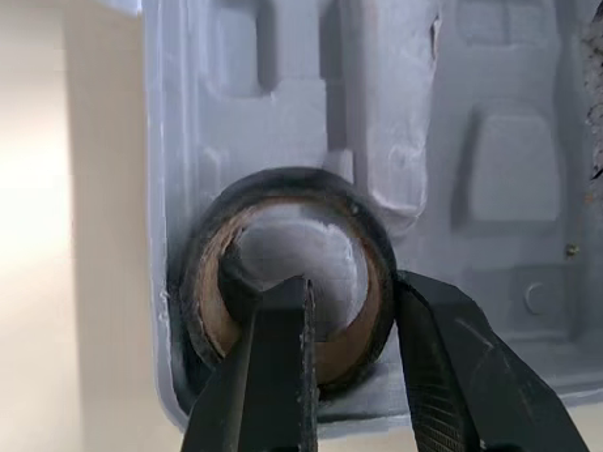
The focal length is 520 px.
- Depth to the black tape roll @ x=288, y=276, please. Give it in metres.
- 0.10 metres
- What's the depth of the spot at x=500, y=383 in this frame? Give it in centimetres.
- 6 centimetres
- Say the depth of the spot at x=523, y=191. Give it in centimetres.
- 12 centimetres
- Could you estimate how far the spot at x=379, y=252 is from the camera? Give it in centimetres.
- 10 centimetres
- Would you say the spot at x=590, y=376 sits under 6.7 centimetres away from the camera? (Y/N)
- N
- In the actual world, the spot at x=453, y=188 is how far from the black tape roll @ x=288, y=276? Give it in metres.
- 0.04 metres
